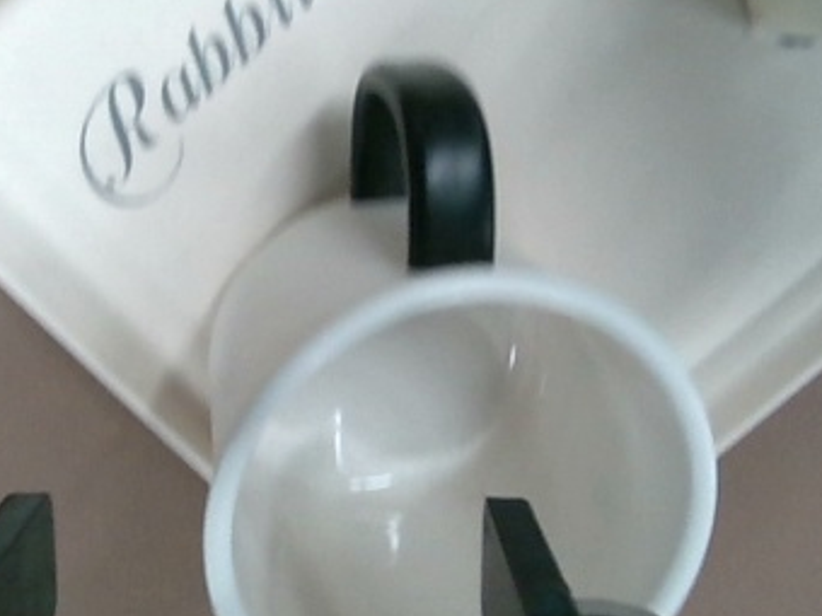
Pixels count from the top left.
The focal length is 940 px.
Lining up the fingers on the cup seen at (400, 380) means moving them 30 mm to the right and 9 mm up.
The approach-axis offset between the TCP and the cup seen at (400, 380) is 88 mm.
